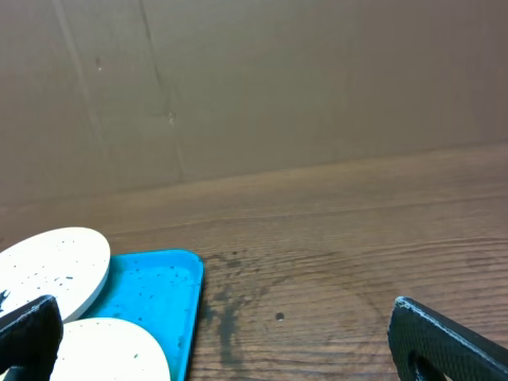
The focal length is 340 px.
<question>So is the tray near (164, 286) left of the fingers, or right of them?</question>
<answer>Left</answer>
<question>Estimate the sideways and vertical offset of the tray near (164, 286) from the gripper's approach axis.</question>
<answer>6.8cm left, then 18.8cm down</answer>
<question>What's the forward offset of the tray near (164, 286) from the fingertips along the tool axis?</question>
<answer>23.3cm</answer>
